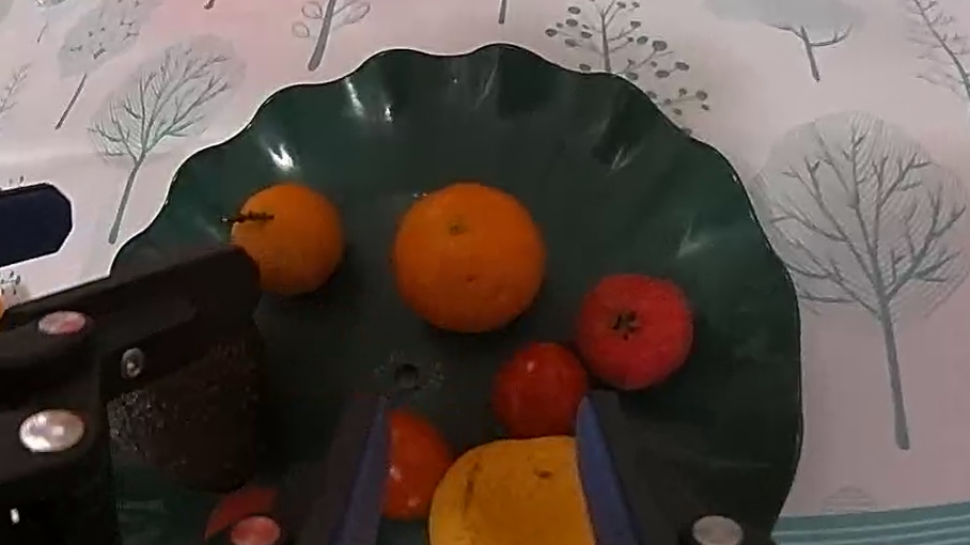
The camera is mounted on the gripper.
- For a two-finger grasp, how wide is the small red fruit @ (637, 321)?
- I'd put it at 3.2 cm.
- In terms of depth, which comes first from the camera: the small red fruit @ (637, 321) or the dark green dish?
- Pretty sure it's the small red fruit.
